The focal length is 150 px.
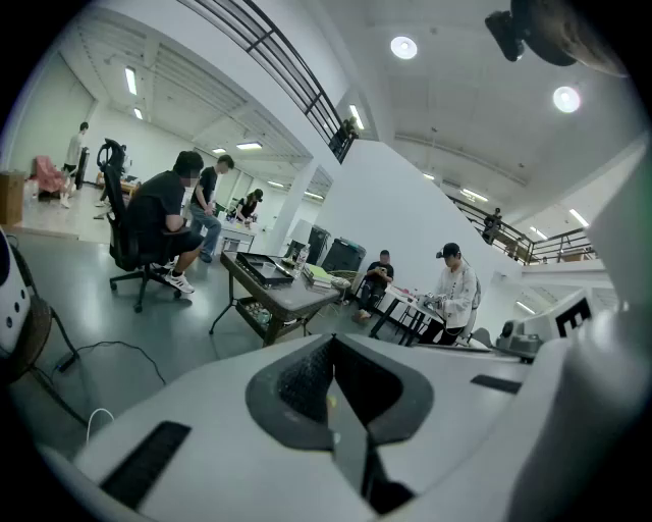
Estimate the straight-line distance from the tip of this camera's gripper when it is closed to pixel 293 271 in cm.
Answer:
105.7

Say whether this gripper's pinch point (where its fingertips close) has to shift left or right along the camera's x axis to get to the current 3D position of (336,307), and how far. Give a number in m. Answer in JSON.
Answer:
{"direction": "right", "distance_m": 0.137}

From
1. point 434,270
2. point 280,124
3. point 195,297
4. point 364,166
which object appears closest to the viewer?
point 195,297

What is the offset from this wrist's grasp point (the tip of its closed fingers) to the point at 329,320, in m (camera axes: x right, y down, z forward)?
(0.016, 0.726, 1.798)

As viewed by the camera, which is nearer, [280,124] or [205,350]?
[205,350]

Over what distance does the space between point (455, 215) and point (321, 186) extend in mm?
4172

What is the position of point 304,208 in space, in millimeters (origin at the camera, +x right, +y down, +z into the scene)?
(-921, -2025, 5789)

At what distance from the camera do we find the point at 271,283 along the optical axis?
75.0 cm

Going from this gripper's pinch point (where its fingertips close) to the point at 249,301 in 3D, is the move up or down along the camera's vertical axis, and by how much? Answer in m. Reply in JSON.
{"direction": "down", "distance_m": 0.245}

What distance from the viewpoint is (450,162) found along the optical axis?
4.111 m

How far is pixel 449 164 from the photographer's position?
13.881 feet

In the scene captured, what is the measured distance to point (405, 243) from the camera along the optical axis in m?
2.784

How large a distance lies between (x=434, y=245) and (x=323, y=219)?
244.3 cm

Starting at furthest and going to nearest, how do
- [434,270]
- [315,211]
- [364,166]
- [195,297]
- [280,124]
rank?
[315,211], [364,166], [434,270], [280,124], [195,297]

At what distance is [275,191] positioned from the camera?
5.658 meters

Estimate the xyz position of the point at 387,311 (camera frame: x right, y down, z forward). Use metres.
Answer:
(0.688, 0.589, 1.655)

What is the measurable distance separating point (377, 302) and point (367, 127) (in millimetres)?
5121

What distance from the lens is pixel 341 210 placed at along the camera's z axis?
3.402 metres

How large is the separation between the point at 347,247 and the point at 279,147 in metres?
3.143

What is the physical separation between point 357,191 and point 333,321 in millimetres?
2796

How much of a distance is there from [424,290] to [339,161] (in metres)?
3.544

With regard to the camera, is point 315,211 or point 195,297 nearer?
point 195,297

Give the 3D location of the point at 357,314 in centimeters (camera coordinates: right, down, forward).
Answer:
(43.3, 80.2, 218.1)

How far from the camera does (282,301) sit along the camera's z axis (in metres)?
0.647

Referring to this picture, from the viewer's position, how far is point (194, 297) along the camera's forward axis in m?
1.142

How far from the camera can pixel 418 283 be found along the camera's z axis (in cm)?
263.3

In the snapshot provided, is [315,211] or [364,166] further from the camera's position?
[315,211]
